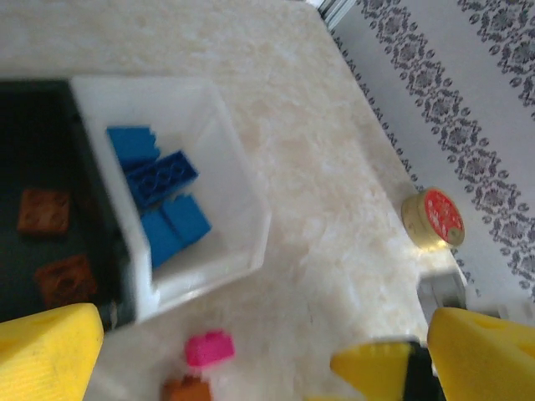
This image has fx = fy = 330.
> Could the gripper sweep through the whole right half of the photo and hit the part of the white bin at (185, 109)?
no
> If you faced the camera, which of your ears, left or right, would be nearer to the blue brick at (182, 213)?
right
> Starting from the middle of the photo, should the arm slide right or left to touch the blue brick at (182, 213)?
left
